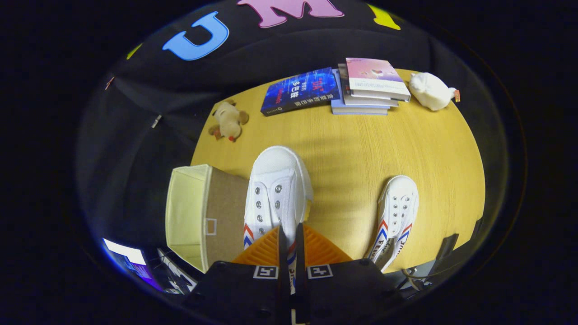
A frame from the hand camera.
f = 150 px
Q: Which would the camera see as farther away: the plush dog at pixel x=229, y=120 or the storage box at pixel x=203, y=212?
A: plush dog
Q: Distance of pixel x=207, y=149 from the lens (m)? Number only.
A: 0.582
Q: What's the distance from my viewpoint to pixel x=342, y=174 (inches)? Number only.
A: 13.1
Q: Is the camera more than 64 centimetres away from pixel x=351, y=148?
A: no
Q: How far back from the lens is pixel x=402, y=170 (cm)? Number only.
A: 27.6
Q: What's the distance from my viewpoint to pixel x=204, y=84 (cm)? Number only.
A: 61.5
